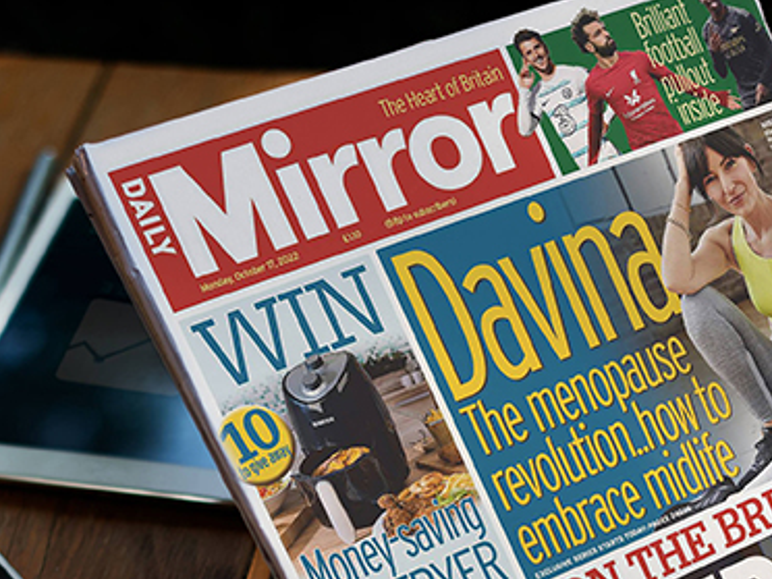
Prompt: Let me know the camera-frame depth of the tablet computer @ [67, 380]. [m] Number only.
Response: 0.787

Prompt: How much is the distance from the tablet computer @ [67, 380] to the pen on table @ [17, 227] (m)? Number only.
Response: 0.127

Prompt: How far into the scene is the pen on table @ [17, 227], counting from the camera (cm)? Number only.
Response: 86.4

